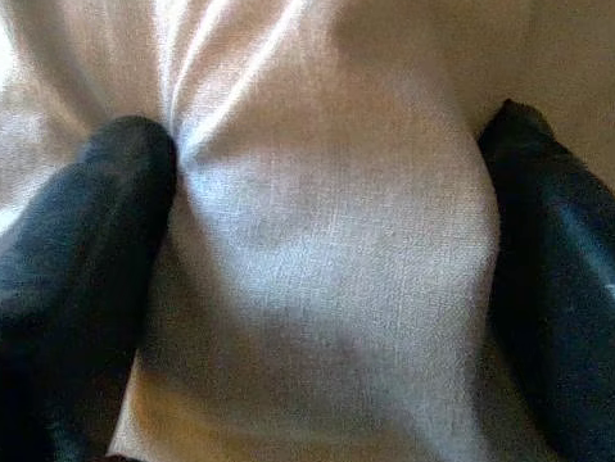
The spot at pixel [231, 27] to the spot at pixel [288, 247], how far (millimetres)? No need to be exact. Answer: roughly 32 mm
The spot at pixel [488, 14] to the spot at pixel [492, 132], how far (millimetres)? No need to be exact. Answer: roughly 17 mm
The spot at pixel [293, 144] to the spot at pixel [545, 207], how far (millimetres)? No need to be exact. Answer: roughly 33 mm
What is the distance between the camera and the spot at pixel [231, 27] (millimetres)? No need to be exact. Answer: It's about 69 mm away.
